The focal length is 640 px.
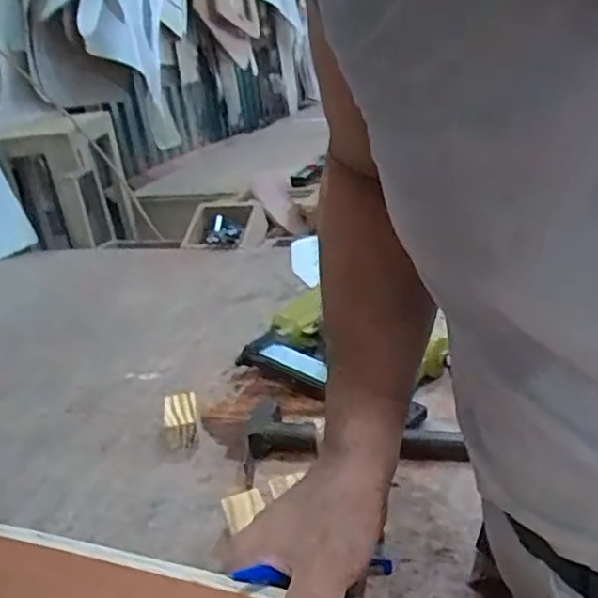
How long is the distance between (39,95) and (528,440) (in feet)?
6.145

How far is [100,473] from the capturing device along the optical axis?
2.427 ft

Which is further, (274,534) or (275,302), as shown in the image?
(275,302)

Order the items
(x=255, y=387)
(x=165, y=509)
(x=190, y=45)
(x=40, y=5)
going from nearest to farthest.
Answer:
(x=165, y=509) → (x=255, y=387) → (x=40, y=5) → (x=190, y=45)

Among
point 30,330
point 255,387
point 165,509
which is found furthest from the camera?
point 30,330

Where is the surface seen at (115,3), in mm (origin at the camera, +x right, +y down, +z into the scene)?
(-559, -900, 1940)

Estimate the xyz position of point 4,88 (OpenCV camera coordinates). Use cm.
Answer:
(-80.3, -57.3, 173.9)

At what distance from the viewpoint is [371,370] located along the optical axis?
401 mm

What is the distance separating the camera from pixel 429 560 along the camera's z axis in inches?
22.30

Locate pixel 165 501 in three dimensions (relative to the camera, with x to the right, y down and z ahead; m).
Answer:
(-0.144, 0.217, 0.684)

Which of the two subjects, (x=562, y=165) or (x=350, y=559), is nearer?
(x=562, y=165)

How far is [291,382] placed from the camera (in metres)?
0.890

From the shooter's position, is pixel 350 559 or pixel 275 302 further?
pixel 275 302

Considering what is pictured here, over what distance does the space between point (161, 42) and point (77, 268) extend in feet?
4.286

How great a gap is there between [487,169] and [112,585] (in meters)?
0.309

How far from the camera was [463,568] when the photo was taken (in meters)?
0.552

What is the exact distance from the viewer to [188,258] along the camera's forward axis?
4.876 ft

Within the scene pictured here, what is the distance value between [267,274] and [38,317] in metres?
0.553

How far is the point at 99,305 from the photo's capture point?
5.004ft

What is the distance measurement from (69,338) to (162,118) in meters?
1.187

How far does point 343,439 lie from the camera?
0.381 meters

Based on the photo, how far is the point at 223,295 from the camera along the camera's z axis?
1.201 m

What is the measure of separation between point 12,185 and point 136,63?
0.620 m
